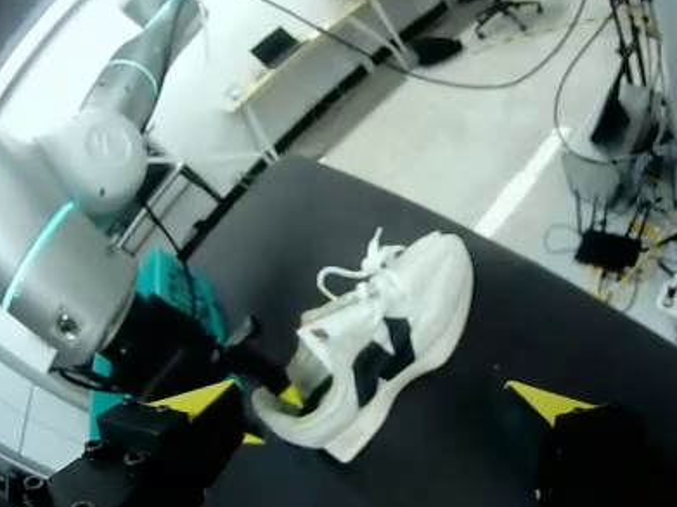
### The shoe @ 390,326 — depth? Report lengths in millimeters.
~348 mm

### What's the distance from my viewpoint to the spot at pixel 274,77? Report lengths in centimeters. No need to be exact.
~244 cm

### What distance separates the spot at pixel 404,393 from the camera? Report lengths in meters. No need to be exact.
~0.37 m

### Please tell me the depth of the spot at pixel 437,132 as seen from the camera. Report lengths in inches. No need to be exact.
~80 in

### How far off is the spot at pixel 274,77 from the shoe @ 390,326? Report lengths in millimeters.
~2558 mm

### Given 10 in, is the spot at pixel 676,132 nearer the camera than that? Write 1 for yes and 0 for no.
0

